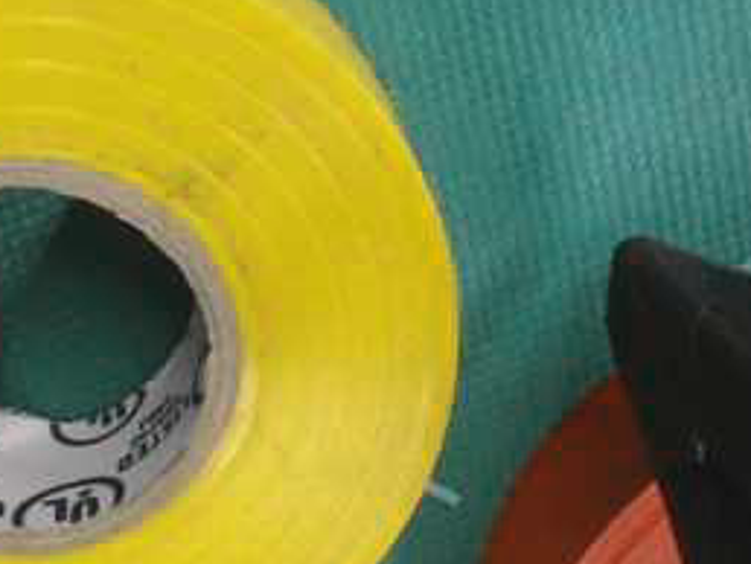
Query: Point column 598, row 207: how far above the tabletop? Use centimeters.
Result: 0.0 cm
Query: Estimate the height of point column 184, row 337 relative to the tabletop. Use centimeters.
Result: 0.0 cm
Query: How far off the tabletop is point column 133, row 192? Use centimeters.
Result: 1.9 cm
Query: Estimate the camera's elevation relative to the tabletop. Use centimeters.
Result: 16.0 cm
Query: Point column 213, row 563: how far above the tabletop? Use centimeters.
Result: 1.9 cm
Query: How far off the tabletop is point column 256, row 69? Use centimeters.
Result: 1.9 cm
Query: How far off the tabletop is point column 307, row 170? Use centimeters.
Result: 1.9 cm
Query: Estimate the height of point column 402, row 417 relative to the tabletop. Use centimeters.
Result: 1.9 cm
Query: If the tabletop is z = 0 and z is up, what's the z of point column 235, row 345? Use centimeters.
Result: 1.9 cm
